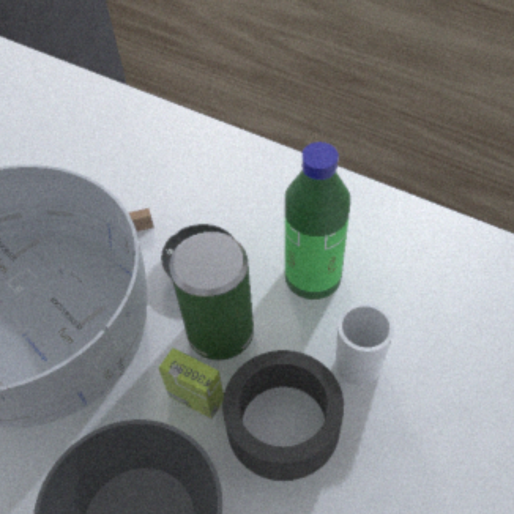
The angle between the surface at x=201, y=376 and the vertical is 89 deg.
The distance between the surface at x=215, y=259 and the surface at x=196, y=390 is 11.3 centimetres.
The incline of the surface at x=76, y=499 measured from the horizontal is 60 deg.
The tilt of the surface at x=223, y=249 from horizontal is 0 deg.
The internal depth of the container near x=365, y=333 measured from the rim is 6.4 centimetres.
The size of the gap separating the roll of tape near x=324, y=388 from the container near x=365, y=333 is 1.9 centimetres.
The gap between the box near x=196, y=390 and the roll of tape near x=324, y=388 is 0.9 centimetres.
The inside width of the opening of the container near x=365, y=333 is 4.1 centimetres.
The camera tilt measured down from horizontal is 54 deg.
